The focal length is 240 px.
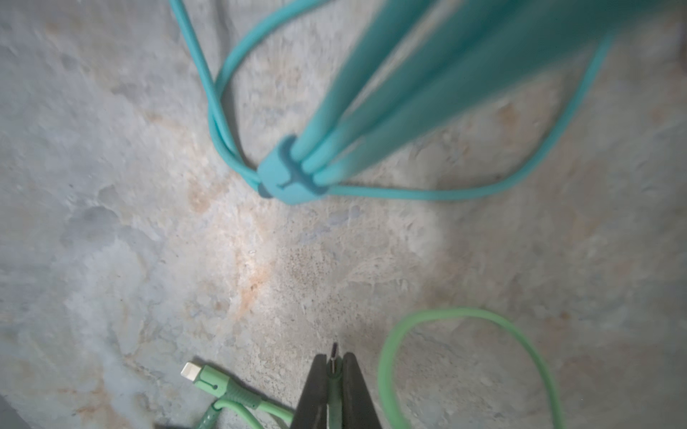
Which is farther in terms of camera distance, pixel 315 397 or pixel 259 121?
pixel 259 121

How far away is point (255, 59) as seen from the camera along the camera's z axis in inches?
3.43

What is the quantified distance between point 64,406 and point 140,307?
0.071 meters

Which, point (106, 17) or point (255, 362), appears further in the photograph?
point (255, 362)

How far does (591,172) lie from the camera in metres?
0.100

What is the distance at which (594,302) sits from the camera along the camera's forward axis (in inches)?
4.54

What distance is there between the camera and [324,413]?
0.222 feet

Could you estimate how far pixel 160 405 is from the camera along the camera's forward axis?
12.2 cm

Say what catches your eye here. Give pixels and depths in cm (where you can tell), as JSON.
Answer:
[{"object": "light green cable", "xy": [464, 315]}, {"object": "loose green connector", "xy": [208, 380], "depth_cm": 11.7}]

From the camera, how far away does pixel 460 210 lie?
10.3cm

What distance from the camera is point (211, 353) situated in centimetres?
11.6

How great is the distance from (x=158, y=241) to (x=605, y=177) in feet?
0.624

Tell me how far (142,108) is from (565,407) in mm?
241

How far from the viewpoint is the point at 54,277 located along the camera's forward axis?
0.105 meters

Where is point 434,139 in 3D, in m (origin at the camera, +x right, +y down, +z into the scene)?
(0.041, -0.033, 0.095)

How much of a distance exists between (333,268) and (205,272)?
56 millimetres

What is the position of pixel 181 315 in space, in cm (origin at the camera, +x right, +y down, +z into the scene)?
(-6.9, 3.7, 11.1)
